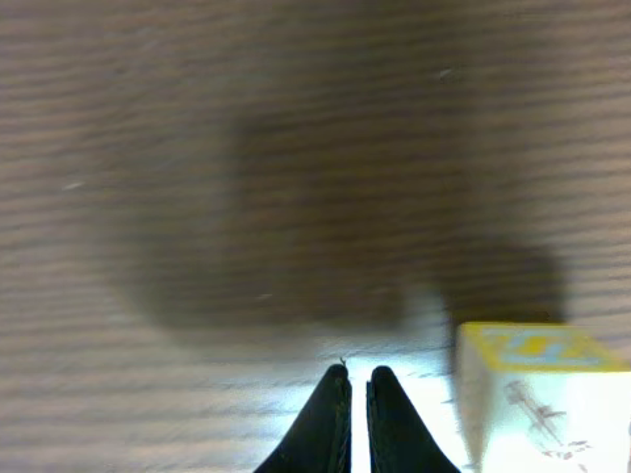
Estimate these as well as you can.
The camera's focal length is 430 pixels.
Estimate the distance from the camera to pixel x=448, y=130. Use meters. Reply in plain English. The depth is 0.108 meters.
Checking: how far is pixel x=281, y=434 from pixel x=448, y=130 in meters? Reply in plain English. I'd say 0.097 meters.
what is distance between pixel x=291, y=414 and pixel x=371, y=180
Use meters. Reply in plain English. 0.070 meters
What's the distance between pixel x=609, y=343 and pixel x=259, y=377 in meters? Reply in plain English. Approximately 0.099 meters.
What's the camera's distance to pixel x=233, y=40 in meters? Reply in plain English. Approximately 0.110 meters.
Under 0.05 meters from the camera, pixel x=291, y=414? Return a boolean. false
Please report the distance between the lens and pixel x=259, y=377. Use meters. Reply in plain English. 0.122 meters or so.
